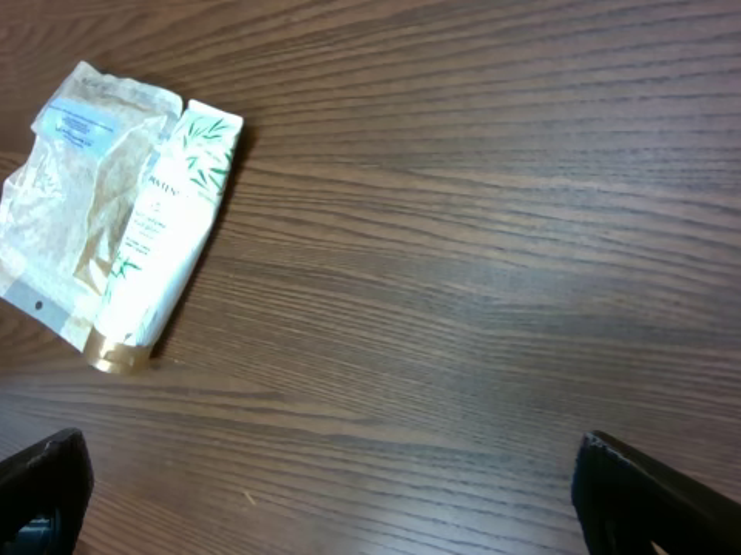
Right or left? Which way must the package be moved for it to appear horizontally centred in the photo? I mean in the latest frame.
right

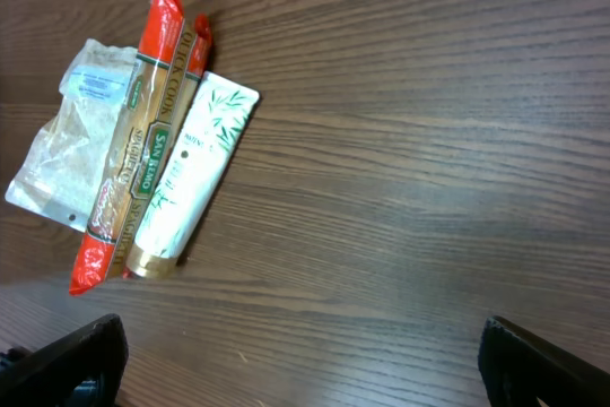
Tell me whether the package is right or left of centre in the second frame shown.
left

